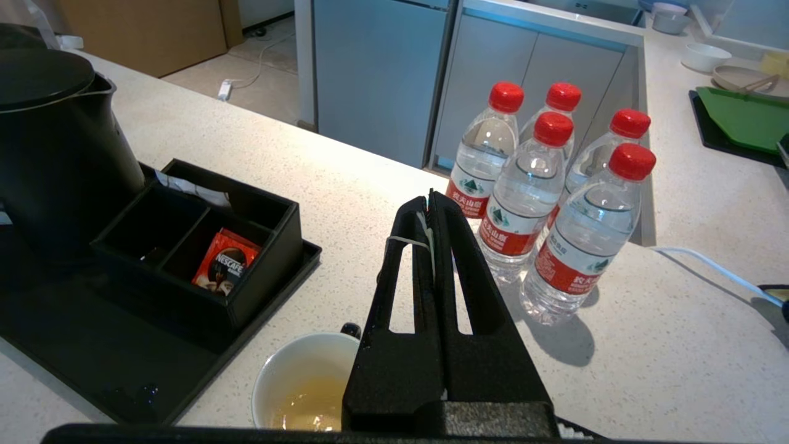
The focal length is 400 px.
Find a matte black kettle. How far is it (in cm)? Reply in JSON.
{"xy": [72, 179], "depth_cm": 38.9}
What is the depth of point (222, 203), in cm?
40.9
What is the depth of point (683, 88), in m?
0.957
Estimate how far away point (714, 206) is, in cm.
62.1
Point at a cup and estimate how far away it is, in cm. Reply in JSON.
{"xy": [305, 372], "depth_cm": 30.3}
